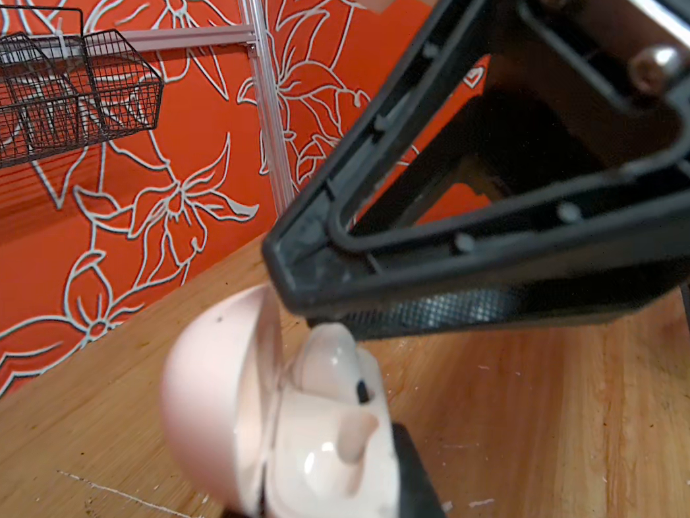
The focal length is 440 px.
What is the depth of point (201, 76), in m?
0.85
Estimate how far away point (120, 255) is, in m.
0.71
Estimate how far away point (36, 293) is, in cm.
60.4
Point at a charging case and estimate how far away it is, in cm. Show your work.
Pixel: (288, 453)
Endpoints: (184, 472), (391, 431)
Span in pixels = √((391 - 184)² + (472 - 431)²) = 211 px
Physical span ≈ 3.4 cm
Distance = focal length × physical span / span in pixels = 440 × 3.4 / 211 = 7.1 cm
